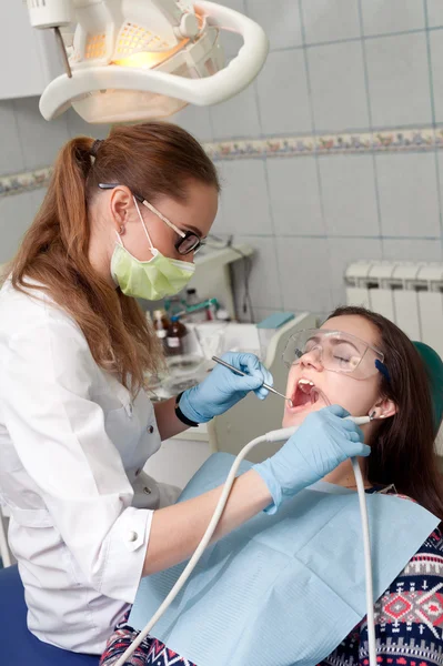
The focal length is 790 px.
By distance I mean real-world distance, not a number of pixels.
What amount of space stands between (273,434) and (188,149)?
0.60 metres

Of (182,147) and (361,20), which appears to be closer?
(182,147)

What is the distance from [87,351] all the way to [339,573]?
0.61m

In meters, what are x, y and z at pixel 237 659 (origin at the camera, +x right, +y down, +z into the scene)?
(0.03, 0.55, 1.34)

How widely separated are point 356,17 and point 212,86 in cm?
140

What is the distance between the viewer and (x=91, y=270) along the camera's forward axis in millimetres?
1562

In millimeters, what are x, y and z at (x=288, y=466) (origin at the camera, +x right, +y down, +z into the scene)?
(114, 229, 1352)

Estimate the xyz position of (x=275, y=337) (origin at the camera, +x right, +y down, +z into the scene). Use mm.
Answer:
(173, 16, 2512)

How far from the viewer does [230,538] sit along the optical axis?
1.53m

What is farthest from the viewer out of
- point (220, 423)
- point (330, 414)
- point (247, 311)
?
point (247, 311)

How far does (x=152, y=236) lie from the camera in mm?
1564

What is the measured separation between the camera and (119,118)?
5.51 feet

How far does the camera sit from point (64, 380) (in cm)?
138

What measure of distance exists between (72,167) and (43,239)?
0.16 meters

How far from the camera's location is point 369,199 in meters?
2.81

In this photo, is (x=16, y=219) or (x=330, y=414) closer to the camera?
(x=330, y=414)

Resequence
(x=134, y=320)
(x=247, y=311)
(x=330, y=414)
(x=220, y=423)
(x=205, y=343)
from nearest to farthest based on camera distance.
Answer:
(x=330, y=414) < (x=134, y=320) < (x=220, y=423) < (x=205, y=343) < (x=247, y=311)

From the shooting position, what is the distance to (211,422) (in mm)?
2244

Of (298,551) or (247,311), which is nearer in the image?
(298,551)

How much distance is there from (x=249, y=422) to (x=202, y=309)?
694mm

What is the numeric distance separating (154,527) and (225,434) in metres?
0.99

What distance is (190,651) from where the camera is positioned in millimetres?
1403

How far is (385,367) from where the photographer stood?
1.67 meters
